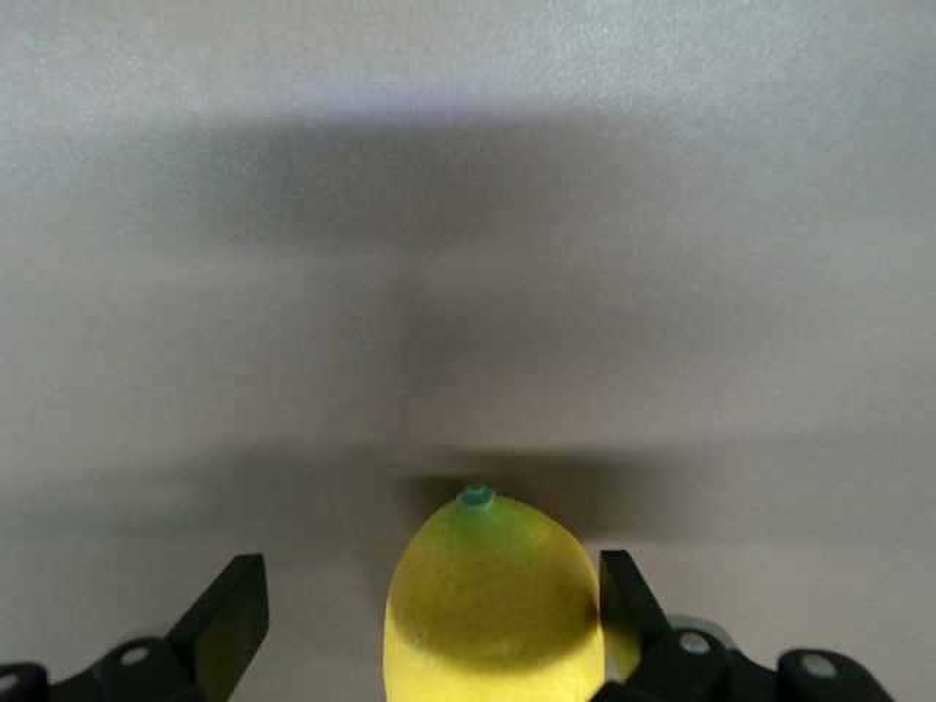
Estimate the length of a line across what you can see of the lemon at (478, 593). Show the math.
Real span ~ 5.4 cm
Opposite edges: (389, 593), (597, 593)
Apparent span = 597 - 389 = 208 px
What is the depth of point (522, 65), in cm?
12.9
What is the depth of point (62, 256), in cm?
16.0
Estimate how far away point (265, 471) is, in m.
0.180
